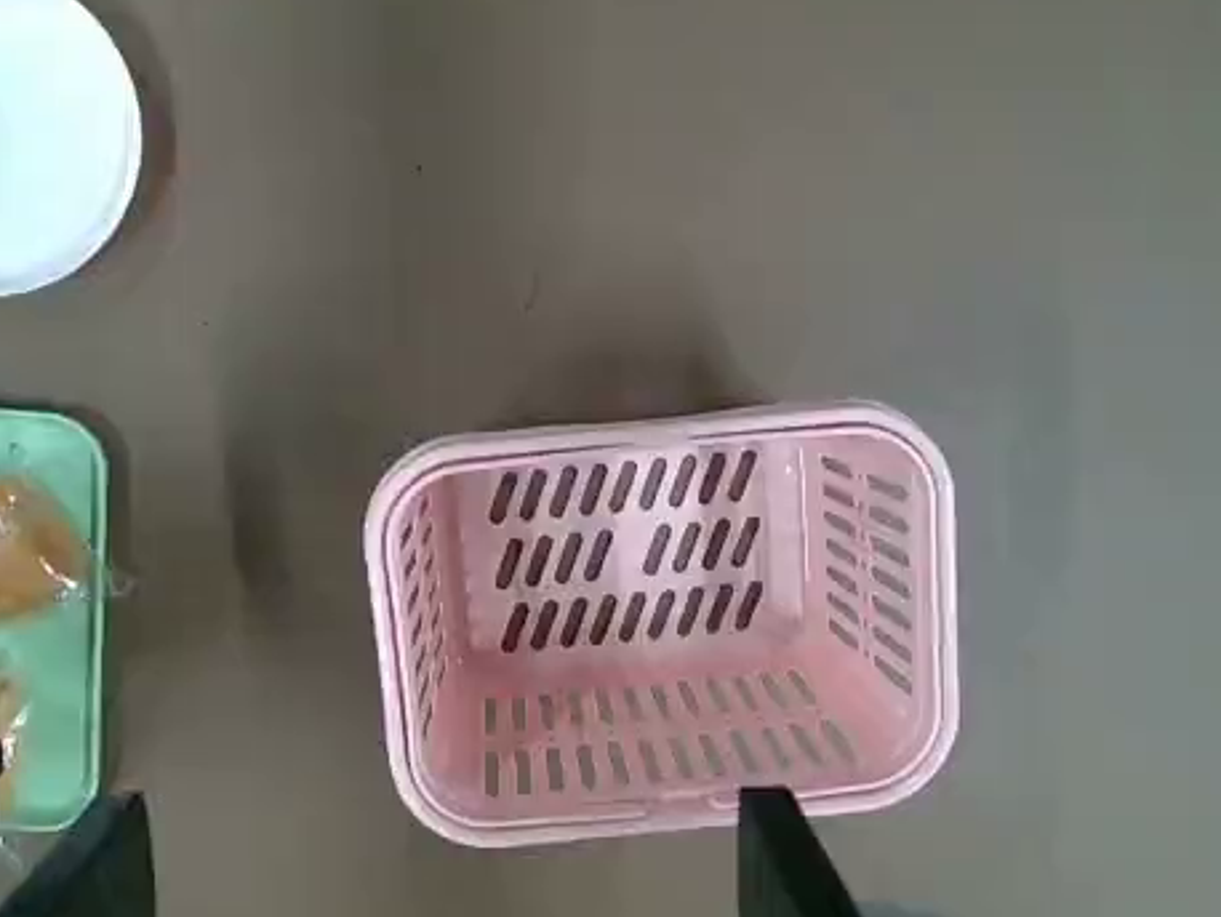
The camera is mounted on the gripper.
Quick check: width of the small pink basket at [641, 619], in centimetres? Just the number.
27.5
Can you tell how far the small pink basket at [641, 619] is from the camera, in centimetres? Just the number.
64.3
